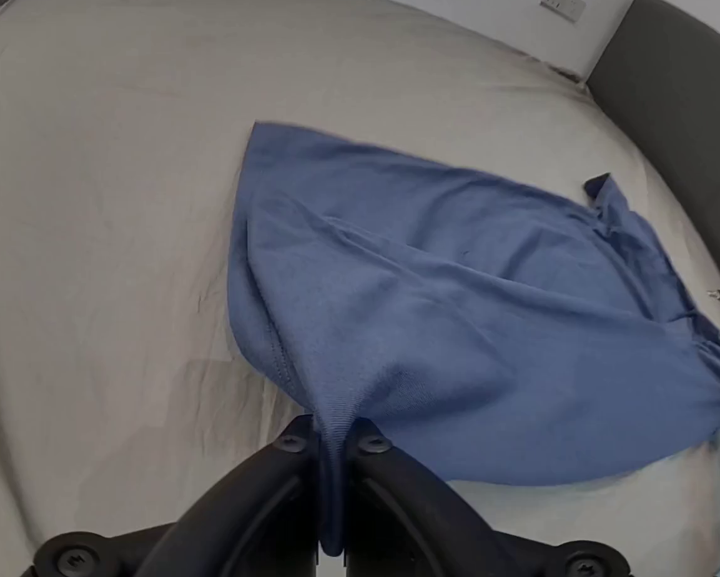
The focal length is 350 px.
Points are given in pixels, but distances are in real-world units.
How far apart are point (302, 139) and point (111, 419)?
30.2cm

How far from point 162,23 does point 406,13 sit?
0.715m

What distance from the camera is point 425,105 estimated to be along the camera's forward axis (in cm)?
47.7

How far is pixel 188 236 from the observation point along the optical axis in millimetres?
247

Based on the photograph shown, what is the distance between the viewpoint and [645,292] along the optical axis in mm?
380

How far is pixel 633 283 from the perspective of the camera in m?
0.380

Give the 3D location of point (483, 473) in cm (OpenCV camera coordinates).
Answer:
(8.3, 12.4, 21.0)

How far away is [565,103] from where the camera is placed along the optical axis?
0.792 metres

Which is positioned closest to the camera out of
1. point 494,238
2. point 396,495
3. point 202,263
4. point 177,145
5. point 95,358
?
point 396,495

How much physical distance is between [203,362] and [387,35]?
0.745m

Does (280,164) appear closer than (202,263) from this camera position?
No

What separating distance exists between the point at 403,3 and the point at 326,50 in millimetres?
701

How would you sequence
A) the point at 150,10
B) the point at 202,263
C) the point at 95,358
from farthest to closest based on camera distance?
the point at 150,10
the point at 202,263
the point at 95,358

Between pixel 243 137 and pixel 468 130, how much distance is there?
1.064 ft

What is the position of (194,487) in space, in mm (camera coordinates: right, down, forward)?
(-91, 114, 167)

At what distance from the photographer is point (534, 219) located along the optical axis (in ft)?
1.278

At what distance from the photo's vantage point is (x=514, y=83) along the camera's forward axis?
715 mm

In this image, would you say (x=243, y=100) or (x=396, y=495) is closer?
(x=396, y=495)

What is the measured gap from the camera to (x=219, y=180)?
11.18 inches

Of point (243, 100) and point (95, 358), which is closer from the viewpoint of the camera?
point (95, 358)

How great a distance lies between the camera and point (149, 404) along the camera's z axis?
0.181 m

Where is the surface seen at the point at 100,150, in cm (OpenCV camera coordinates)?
(-24.7, -12.9, 26.2)

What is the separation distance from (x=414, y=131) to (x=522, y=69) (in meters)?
0.738
